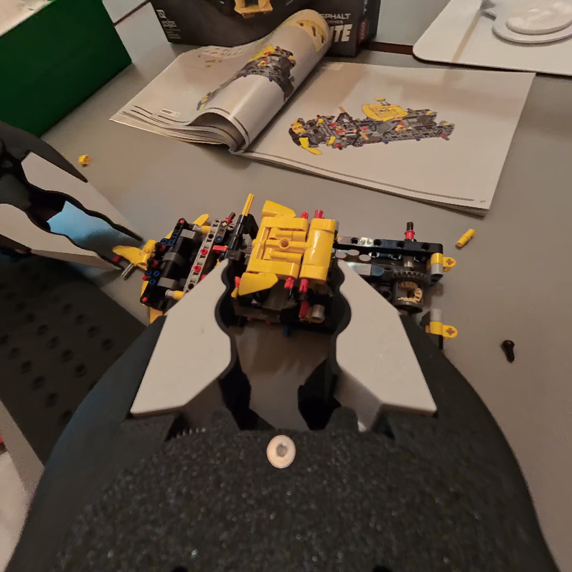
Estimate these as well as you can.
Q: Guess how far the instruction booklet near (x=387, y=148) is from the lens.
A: 9.6 inches.
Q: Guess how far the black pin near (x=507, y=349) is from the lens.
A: 6.0 inches.
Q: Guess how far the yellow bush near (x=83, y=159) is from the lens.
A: 13.3 inches.
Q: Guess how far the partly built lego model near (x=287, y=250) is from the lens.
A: 5.6 inches.
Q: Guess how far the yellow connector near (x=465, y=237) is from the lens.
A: 7.4 inches.
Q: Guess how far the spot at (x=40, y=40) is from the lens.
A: 13.9 inches.
